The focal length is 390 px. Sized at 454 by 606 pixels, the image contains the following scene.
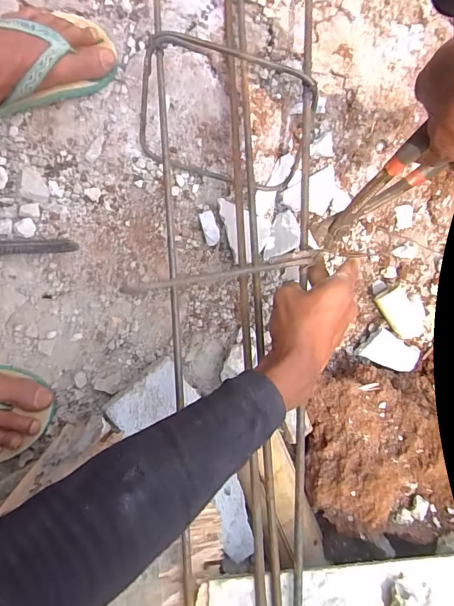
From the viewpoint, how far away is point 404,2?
50.9 cm

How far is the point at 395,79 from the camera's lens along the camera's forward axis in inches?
20.32

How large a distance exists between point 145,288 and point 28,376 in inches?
6.47

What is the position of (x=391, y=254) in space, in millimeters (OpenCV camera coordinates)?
(228, -66, 546)

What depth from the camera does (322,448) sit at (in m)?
0.465

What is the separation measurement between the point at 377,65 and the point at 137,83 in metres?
0.311

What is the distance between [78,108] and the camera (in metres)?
0.492

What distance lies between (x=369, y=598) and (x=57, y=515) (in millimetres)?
305

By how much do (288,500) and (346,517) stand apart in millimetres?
65

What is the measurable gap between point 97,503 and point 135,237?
330mm

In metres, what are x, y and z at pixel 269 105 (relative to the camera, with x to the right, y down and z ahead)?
(0.055, -0.256, 0.512)

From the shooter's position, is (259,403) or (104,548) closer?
(104,548)

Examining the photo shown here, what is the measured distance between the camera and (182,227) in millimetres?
505

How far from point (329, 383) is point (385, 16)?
0.478 m

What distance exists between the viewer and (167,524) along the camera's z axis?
24.8 cm

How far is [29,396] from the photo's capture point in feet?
1.387

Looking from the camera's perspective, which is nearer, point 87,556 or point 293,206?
point 87,556

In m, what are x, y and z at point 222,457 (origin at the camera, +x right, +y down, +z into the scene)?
(-0.003, 0.108, 0.275)

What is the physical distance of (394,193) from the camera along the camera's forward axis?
0.358 m

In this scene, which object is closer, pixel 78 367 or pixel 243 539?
pixel 243 539

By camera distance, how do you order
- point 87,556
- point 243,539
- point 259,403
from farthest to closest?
point 243,539 > point 259,403 > point 87,556

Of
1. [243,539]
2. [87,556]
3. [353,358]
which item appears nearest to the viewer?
[87,556]

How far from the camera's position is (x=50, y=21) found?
0.457 m
